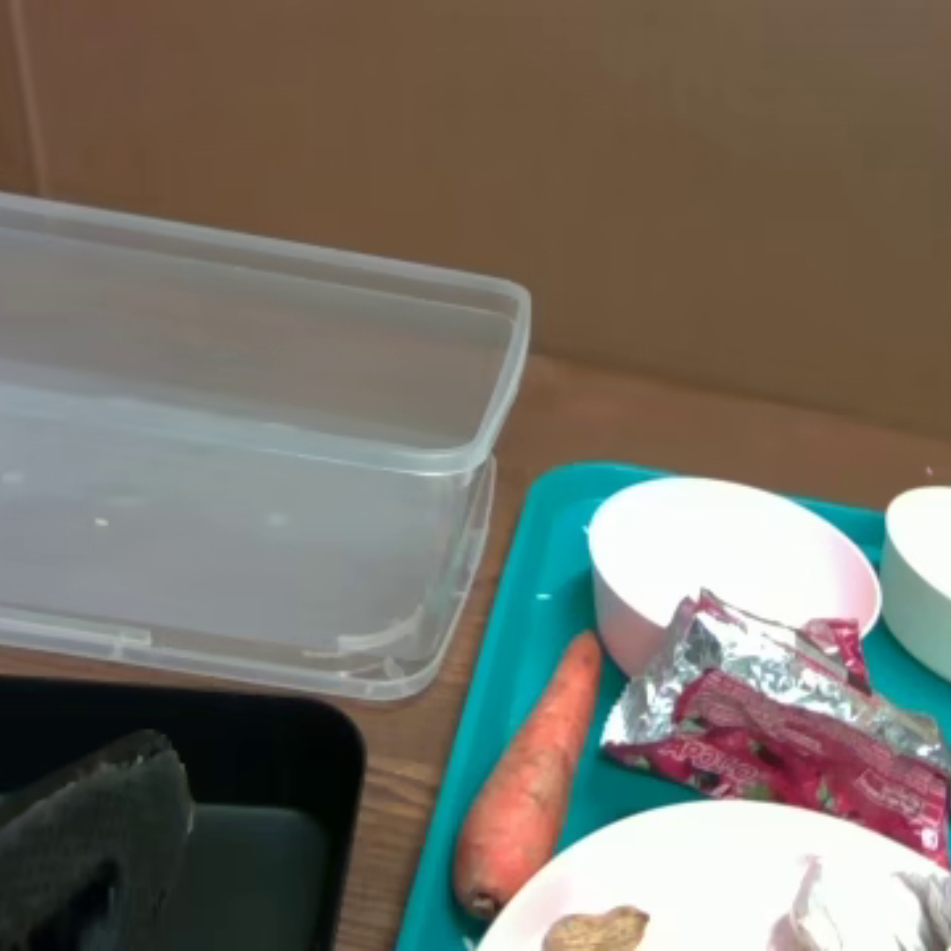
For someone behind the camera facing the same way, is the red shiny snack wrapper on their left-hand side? no
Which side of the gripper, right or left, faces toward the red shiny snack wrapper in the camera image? right
